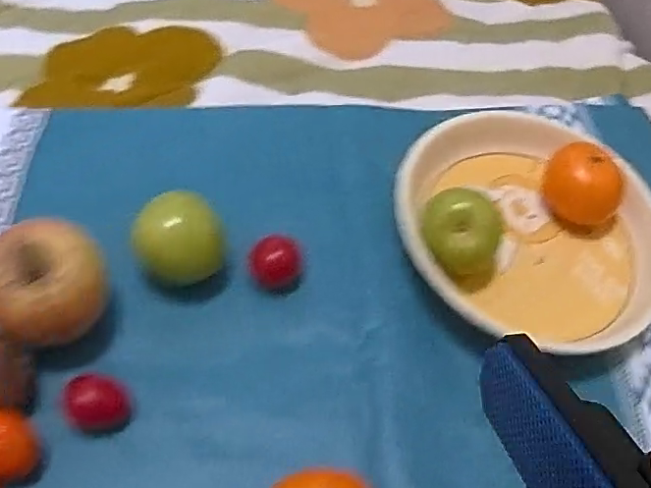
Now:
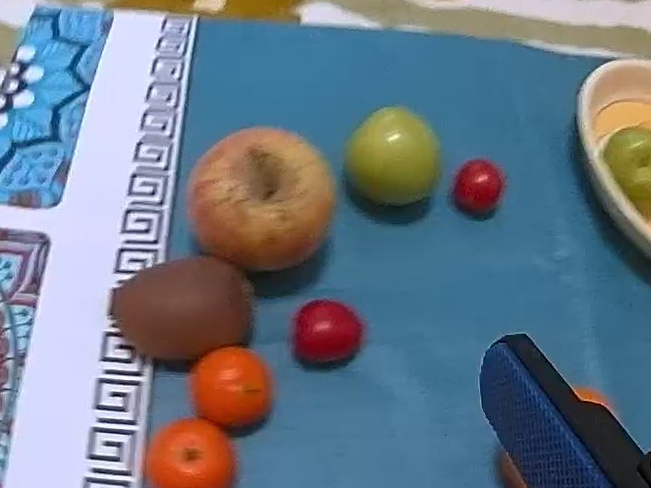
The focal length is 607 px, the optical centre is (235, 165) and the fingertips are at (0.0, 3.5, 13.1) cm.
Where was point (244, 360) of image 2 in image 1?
[13, 422]
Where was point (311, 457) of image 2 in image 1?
out of view
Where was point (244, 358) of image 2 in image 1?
[13, 421]
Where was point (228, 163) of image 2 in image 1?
[1, 251]
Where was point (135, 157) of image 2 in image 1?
out of view
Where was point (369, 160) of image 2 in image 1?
[148, 244]
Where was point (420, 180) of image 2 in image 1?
[201, 261]
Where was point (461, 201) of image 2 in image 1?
[258, 277]
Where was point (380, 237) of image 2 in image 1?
[169, 314]
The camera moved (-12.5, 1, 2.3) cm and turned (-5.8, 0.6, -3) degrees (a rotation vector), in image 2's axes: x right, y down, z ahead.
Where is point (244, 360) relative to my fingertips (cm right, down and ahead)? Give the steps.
Match in image 1: (13, 422)
Lens distortion: too large to triangulate
Depth ≈ 25.1 cm
Right of the camera ≈ 0.4 cm
Down from the camera ≈ 8.4 cm
From the fingertips = (right, down, depth) − fingertips = (0.4, 8.4, 25.1) − (0.0, 3.5, 13.1) = (0.4, 4.9, 12.0) cm
Between the fingers? no
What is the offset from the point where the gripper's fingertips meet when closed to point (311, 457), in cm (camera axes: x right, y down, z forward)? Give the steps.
Match in image 1: out of view, so can't triangulate
Depth ≈ 25.1 cm
Right of the camera ≈ 3.5 cm
Down from the camera ≈ 13.3 cm
From the fingertips = (right, down, depth) − fingertips = (3.5, 13.3, 25.1) − (0.0, 3.5, 13.1) = (3.5, 9.8, 12.0) cm
Between the fingers? no
